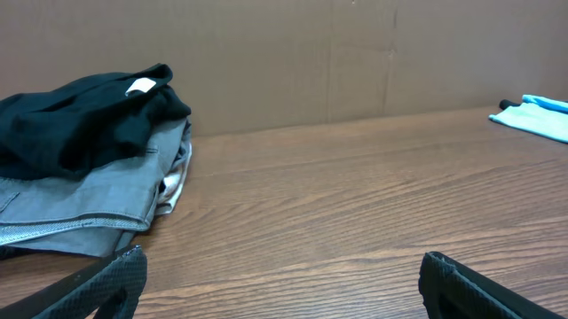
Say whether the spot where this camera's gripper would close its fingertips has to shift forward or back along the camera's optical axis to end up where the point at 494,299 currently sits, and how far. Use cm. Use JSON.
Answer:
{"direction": "back", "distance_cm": 3.1}

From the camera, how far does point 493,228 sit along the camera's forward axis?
1.141 feet

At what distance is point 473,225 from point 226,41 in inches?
19.19

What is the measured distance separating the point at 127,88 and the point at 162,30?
18.4cm

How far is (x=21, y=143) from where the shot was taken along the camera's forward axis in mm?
297

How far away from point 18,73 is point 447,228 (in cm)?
70.1

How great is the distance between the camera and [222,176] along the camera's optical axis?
0.469m

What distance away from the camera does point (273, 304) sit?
269 millimetres

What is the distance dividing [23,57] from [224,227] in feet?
1.483

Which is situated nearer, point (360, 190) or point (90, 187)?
point (90, 187)

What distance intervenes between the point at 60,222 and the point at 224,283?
176 mm

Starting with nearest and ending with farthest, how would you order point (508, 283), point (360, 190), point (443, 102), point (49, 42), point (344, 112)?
point (508, 283) → point (360, 190) → point (49, 42) → point (344, 112) → point (443, 102)

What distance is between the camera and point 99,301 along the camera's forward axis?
73 mm

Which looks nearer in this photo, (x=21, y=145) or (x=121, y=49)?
(x=21, y=145)

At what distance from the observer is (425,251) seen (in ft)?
1.050

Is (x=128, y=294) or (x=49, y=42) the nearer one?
(x=128, y=294)

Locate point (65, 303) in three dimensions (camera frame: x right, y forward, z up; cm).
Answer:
(-4.7, 6.1, -3.1)

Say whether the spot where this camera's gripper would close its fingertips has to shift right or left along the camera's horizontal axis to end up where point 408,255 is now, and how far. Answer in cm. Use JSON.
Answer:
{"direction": "right", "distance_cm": 13.7}

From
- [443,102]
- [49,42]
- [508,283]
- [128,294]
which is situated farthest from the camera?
[443,102]

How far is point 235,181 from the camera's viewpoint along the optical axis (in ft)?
1.491

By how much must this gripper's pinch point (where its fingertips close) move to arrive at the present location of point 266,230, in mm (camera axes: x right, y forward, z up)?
(-22, 260, -53)

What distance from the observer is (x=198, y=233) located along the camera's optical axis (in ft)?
1.162

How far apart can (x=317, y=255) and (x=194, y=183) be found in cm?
23.2

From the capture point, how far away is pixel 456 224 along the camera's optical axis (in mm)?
356

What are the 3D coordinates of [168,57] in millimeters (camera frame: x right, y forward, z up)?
(-212, 520, 188)

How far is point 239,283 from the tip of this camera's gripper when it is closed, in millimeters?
220

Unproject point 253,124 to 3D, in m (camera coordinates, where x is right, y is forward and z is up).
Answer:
(-0.068, 0.623, 0.078)
